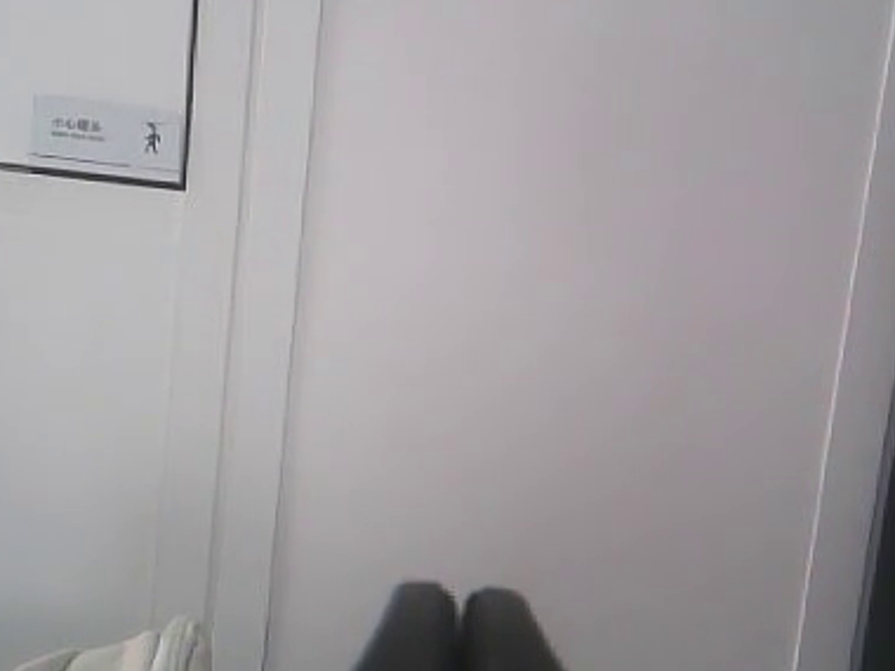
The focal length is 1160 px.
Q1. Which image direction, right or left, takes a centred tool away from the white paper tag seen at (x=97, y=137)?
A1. right

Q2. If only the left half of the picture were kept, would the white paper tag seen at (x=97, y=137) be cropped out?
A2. no

